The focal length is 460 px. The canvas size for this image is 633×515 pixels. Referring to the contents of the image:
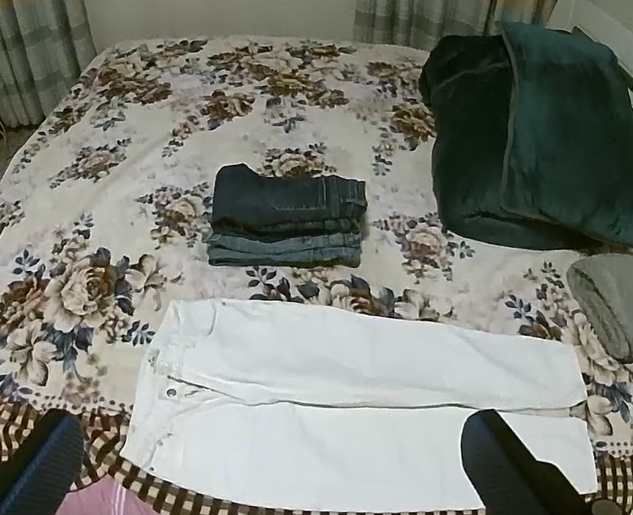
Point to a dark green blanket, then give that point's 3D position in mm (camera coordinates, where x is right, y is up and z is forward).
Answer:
(543,141), at (530, 273, 980)

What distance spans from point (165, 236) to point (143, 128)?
48.8 cm

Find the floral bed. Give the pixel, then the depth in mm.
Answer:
[84, 231], 1054 mm

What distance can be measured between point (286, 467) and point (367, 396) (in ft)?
0.650

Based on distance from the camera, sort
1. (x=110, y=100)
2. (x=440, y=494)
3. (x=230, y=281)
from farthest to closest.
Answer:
(x=110, y=100)
(x=230, y=281)
(x=440, y=494)

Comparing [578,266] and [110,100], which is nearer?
[578,266]

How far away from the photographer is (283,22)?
1.934 m

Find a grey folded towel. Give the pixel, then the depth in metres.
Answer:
(619, 307), 0.969 metres

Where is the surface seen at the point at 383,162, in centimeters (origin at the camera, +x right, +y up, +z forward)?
(19.1, 26.7, 129.5)

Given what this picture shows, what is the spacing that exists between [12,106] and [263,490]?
236.5cm

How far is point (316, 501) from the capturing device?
2.304 ft

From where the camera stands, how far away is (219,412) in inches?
31.25

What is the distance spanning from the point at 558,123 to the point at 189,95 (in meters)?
1.140

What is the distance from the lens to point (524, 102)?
991 millimetres

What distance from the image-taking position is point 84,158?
4.088 ft

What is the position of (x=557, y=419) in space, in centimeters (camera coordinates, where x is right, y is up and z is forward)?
(48.7, -31.2, 80.7)

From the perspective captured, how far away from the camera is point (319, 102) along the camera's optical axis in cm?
147.4

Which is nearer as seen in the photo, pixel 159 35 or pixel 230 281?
pixel 230 281

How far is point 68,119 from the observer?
4.566 feet

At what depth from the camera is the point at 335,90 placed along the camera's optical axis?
1529mm
